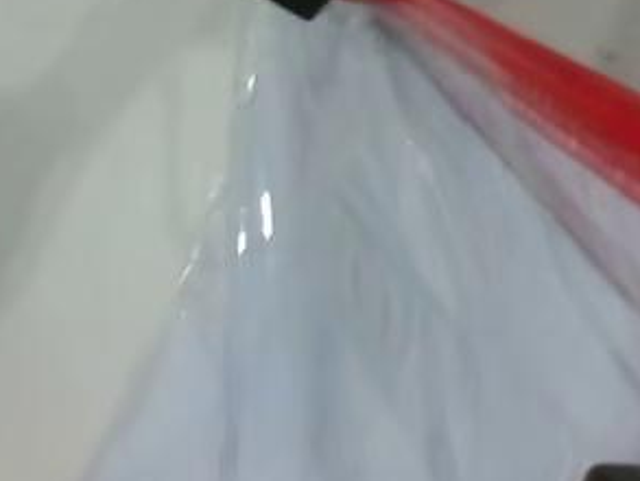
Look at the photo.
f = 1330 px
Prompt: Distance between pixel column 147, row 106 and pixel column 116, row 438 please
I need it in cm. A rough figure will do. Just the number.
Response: 12

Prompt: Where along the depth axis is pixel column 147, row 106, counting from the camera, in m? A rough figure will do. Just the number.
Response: 0.45

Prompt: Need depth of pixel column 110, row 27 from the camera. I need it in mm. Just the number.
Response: 487

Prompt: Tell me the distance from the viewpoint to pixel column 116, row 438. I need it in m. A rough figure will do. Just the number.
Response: 0.41

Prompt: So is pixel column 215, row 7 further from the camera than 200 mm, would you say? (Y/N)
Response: Y

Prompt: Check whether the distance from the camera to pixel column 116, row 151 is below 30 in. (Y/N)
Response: Y

